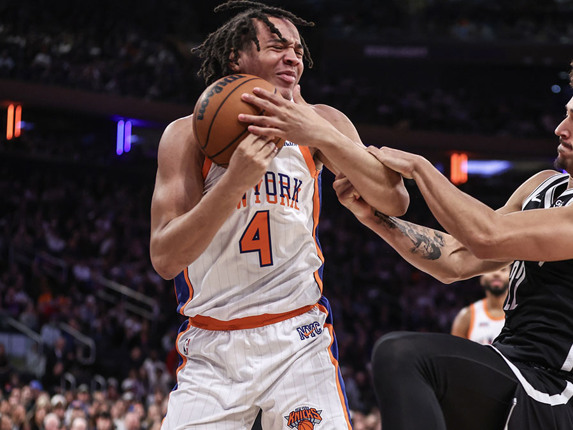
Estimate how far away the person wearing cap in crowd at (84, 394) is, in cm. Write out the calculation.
Edges: (83, 383), (83, 405)
True size ~ 27.3 cm
Size in pixels = 405 - 383 = 22 px
Focal length ~ 780 px
Distance from the camera = focal length * true size / size in pixels = 780 * 27.3 / 22 = 967.9 cm
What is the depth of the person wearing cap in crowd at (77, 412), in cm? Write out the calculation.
Edges: (81, 400), (69, 425)
True size ~ 31.9 cm
Size in pixels = sqrt((81 - 69)**2 + (425 - 400)**2) = 28 px
Distance from the camera = focal length * true size / size in pixels = 780 * 31.9 / 28 = 888.6 cm
